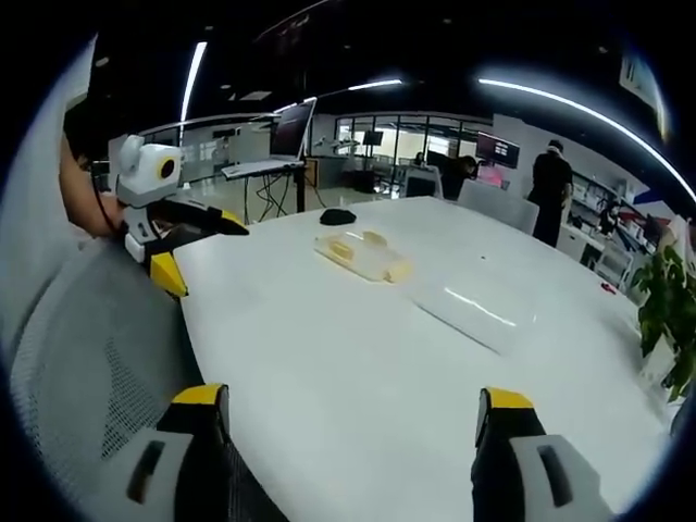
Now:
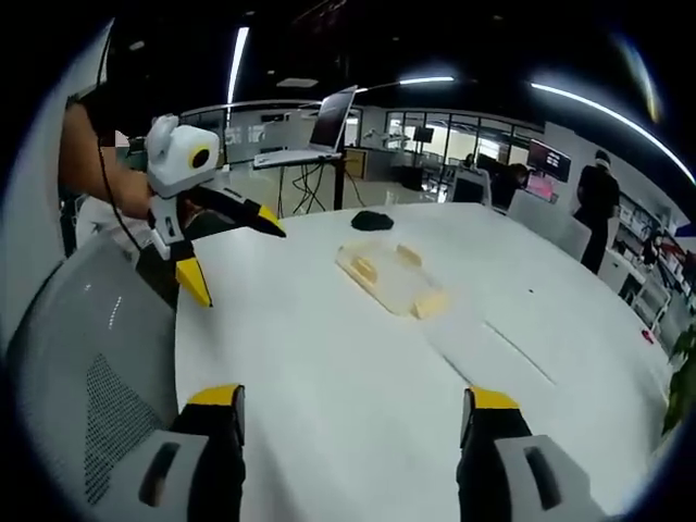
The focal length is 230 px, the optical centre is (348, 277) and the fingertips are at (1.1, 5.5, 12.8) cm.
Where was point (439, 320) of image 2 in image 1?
[409, 283]
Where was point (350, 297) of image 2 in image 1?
[329, 275]
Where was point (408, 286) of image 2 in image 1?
[380, 260]
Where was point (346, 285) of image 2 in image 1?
[325, 266]
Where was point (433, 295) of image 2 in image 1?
[401, 265]
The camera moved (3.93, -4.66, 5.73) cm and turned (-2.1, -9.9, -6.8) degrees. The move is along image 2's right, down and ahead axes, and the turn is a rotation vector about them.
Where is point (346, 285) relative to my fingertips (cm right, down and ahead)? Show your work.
Match in image 1: (325, 266)
Lens distortion: small
Without the rotation = (325, 266) rotated by (2.1, 9.9, 6.8) degrees = (367, 257)
Disparity in y = 257 - 285 = -28 px
Pixels from centre = 257 - 277 = -20 px
Depth = (focal length * move down - pixels from centre * move ahead) / disparity = (230 * (-4.66) - (-20) * 5.73) / (-28) = (-1071.8 - (-114.6)) / (-28) = -957.2 / (-28) = 34.2 cm
Right of the camera = (x - centre x) * depth / focal length = (346 - 348) * 34.2 / 230 = -0.3 cm
Down from the camera = (y - centre y) * depth / focal length = (285 - 277) * 34.2 / 230 = 1.2 cm
From the fingertips = (right, down, depth) - fingertips = (-0.3, 1.2, 34.2) - (1.1, 5.5, 12.8) = (-1.4, -4.3, 21.4) cm
Would closing now pinch that exact spot? no
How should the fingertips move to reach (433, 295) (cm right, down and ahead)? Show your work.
Match in image 1: (401, 265)
Lens distortion: small
Without the rotation = (401, 265) rotated by (2.1, 9.9, 6.8) degrees = (447, 265)
Disparity in y = 265 - 295 = -30 px
Pixels from centre = 265 - 277 = -12 px
Depth = (focal length * move down - pixels from centre * move ahead) / disparity = (230 * (-4.66) - (-12) * 5.73) / (-30) = (-1071.8 - (-68.76)) / (-30) = -1003.04 / (-30) = 33.4 cm
Right of the camera ~ 13.0 cm
Down from the camera ~ 2.6 cm
From the fingertips = (right, down, depth) - fingertips = (13.0, 2.6, 33.4) - (1.1, 5.5, 12.8) = (11.9, -2.9, 20.6) cm
Would closing now pinch that exact spot? no
